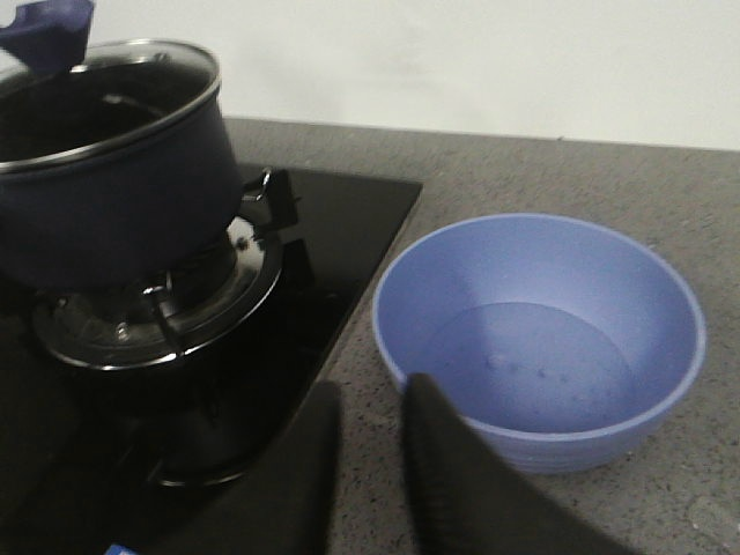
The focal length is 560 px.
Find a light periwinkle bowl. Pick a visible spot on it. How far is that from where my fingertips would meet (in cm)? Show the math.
Where the fingertips would meet: at (377, 419), depth ~ 11.7 cm
Light periwinkle bowl: at (561, 335), depth ~ 32.3 cm
Ahead = object depth - fingertip depth = 32.3 - 11.7 = 20.6 cm
Right of the fingertips ~ 10.5 cm
Down from the fingertips ~ 0.8 cm
Distance = sqrt(ahead**2 + right**2 + down**2) = sqrt(20.6**2 + 10.5**2 + 0.8**2) = 23.1 cm
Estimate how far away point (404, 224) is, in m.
0.454
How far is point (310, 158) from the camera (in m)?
0.553
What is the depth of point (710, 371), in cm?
31.4
